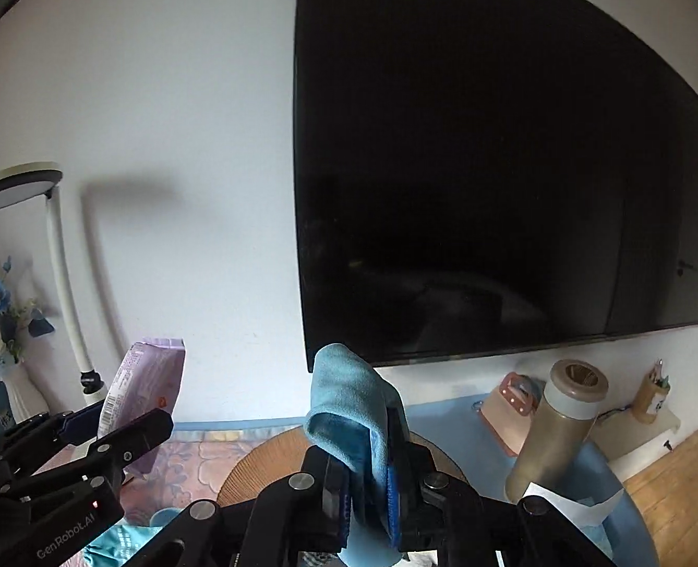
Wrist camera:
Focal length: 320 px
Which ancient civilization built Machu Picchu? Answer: The Inca.
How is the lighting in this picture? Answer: The lighting is soft and rather dim, and the lamp on the left casts a shadow on the wall.
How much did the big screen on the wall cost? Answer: Can't tell from the photo.
Which one is more in the foreground, pixel x=108, y=226 or the limp blue cloth at x=346, y=409? Return JSON. Answer: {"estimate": "limp blue cloth at x=346, y=409"}
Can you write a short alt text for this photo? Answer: Black robotic grippers hold a blue cloth and a packet above a cluttered surface, with a large dark screen on the wall behind.
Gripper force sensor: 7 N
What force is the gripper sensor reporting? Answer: The gripper force sensor is reporting 7 N.
Please compare pixel x=432, y=217 and pixel x=224, y=169 and say which is nearer to the camera. Return JSON. Answer: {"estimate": "pixel x=432, y=217"}
